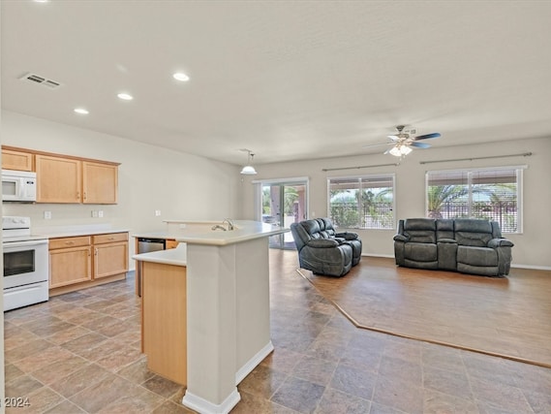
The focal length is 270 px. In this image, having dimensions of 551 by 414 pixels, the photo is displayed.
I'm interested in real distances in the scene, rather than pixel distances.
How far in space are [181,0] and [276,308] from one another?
10.3ft

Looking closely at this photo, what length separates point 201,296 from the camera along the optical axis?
1688 millimetres

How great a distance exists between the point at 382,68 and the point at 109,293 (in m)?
4.60

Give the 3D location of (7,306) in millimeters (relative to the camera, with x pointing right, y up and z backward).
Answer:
(-3194, -1193, -3331)

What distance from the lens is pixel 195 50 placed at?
238 centimetres

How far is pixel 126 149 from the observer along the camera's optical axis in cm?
533

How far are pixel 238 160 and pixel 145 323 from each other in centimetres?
595

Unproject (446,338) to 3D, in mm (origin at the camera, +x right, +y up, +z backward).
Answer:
(1633, -1253, -2498)

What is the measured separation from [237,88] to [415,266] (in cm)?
466

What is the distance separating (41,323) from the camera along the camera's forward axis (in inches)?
119

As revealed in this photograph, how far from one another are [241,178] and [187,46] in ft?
20.8

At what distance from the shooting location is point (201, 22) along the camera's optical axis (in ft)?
6.65

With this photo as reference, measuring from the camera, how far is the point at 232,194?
833 centimetres

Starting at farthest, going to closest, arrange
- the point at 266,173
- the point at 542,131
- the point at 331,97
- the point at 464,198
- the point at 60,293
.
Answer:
the point at 266,173, the point at 464,198, the point at 542,131, the point at 60,293, the point at 331,97

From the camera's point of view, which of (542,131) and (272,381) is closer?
(272,381)

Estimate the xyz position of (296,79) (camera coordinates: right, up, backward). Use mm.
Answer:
(235, 1358, -2879)

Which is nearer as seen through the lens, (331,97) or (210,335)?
(210,335)

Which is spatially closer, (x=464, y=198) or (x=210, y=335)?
(x=210, y=335)

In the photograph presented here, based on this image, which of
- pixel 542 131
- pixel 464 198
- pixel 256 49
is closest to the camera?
pixel 256 49

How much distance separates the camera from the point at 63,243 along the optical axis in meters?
3.96

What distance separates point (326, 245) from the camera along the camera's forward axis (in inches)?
188

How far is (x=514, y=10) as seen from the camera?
1.82 m

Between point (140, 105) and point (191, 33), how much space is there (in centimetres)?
184
